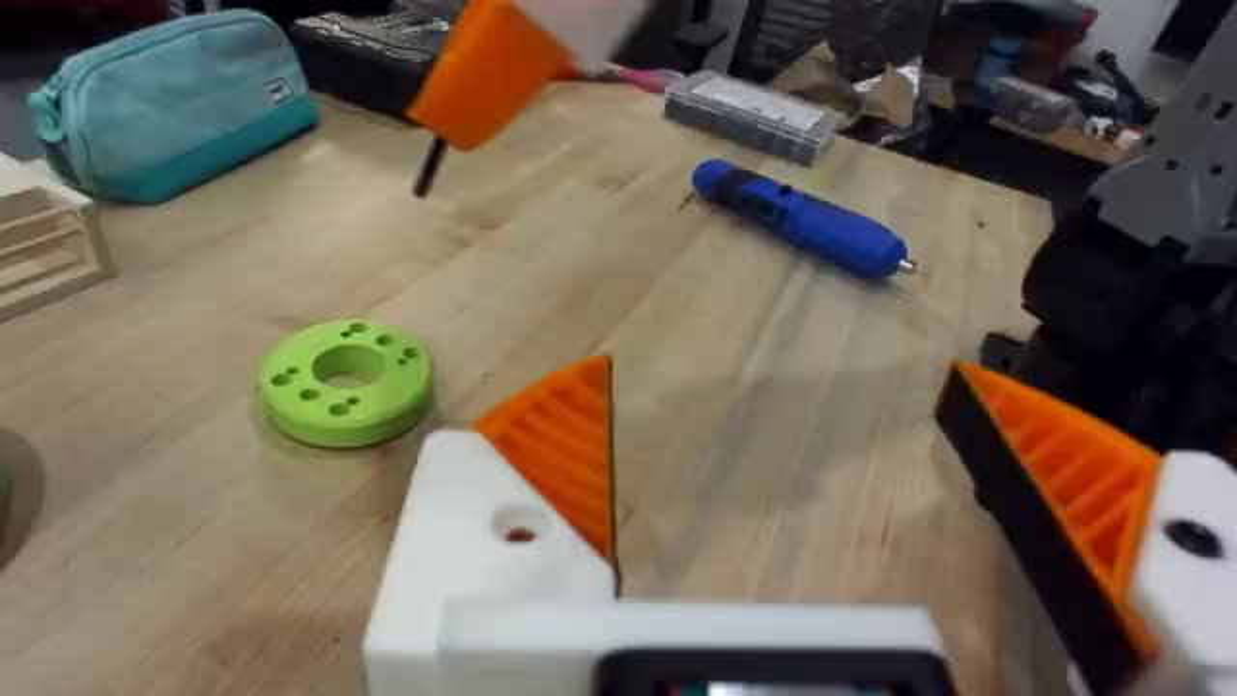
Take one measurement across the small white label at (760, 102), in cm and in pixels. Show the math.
Physical size ≈ 14.6 cm
Edges: (703, 83), (816, 121)
Size in pixels = sqrt((816 - 703)^2 + (121 - 83)^2) = 119 px
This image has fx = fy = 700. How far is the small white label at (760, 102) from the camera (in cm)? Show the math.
Distance from the camera = focal length * physical size / size in pixels = 700 * 14.6 / 119 = 85.9 cm
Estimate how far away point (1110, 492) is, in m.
0.127
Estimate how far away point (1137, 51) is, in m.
1.963
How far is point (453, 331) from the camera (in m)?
0.455
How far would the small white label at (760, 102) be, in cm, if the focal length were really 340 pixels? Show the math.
Distance from the camera = focal length * physical size / size in pixels = 340 * 14.6 / 119 = 41.7 cm
